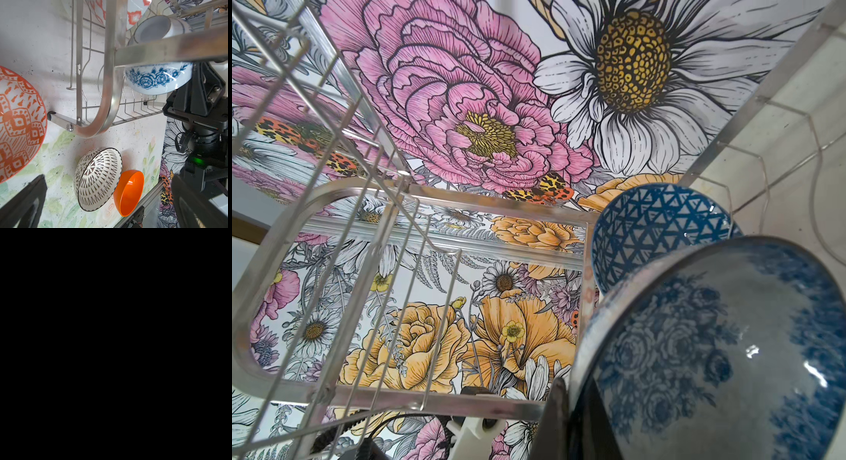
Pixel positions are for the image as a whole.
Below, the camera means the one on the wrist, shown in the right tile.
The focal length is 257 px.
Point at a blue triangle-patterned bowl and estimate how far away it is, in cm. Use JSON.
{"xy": [655, 227], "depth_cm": 23.2}
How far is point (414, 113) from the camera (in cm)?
36.3
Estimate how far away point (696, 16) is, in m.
0.219
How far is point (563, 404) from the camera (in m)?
0.077
